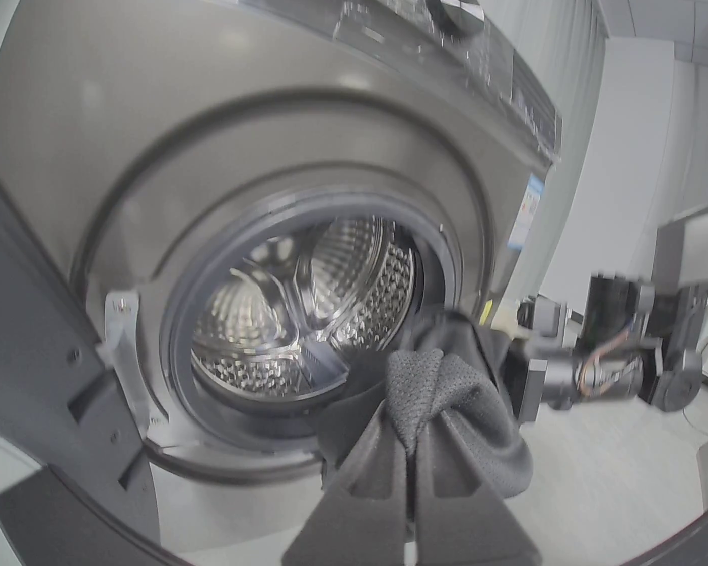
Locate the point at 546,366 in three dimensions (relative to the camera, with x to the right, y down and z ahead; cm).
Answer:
(13.2, 6.3, 14.9)

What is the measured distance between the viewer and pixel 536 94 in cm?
22.9

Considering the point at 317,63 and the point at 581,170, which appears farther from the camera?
the point at 581,170

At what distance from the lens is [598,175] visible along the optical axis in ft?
5.012

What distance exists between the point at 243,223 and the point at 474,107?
0.735 feet

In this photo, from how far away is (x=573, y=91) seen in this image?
1.139 m

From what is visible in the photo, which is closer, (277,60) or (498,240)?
(277,60)

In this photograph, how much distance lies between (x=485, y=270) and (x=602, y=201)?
7.762 feet

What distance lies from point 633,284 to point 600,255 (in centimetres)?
238.4

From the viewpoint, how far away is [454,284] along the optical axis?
12.38 inches

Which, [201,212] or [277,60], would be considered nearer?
[277,60]

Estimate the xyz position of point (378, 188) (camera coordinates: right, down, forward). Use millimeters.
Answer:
(19, -78, 205)

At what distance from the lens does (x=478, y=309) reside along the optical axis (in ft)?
1.238

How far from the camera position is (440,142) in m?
0.206

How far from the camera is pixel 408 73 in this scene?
0.507ft

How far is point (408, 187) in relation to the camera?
0.221 meters

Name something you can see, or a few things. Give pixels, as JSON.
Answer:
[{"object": "garment", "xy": [441, 381]}]

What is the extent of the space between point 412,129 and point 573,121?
7.098 feet
